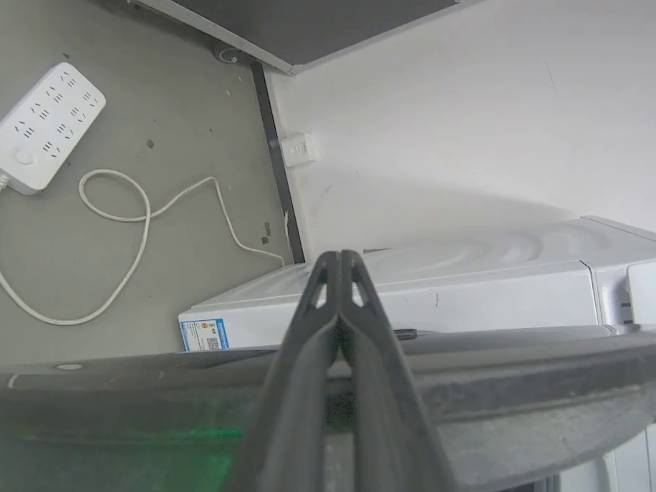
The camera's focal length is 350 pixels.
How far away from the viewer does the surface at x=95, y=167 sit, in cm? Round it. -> 67cm
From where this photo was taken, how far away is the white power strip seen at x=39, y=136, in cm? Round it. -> 56cm
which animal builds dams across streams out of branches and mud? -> a beaver
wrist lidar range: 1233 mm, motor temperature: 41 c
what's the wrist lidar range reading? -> the wrist lidar range is 1233 mm.
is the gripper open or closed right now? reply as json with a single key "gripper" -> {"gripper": "closed"}
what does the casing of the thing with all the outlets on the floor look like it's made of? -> white plastic
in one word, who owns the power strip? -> unknown
